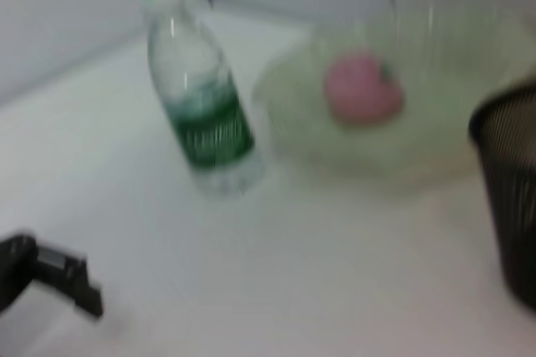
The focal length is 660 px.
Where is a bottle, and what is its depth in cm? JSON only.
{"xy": [191, 73], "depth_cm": 47.7}
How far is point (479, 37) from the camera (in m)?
0.544
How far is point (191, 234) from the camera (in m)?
0.477
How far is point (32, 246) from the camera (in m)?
0.380
